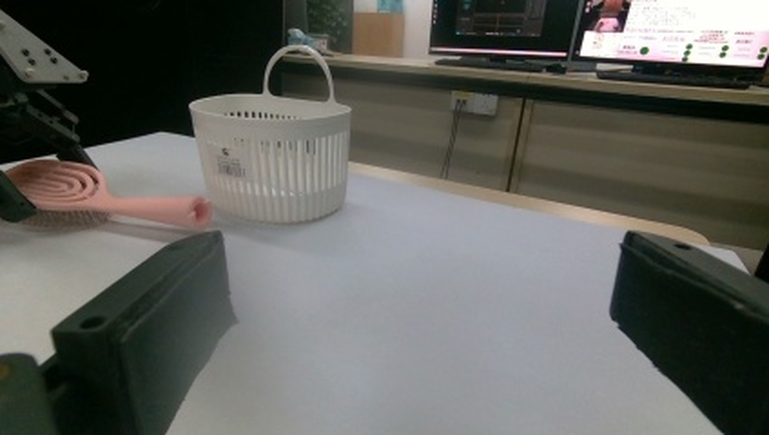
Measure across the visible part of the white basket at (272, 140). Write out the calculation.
Actual span ~ 14.2 cm
Edge pixels: (200, 153), (349, 122)
Span in pixels = sqrt((349 - 200)**2 + (153 - 122)**2) = 152 px
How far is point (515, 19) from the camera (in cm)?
164.2
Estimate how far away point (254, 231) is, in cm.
36.2
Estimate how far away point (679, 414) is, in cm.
19.8
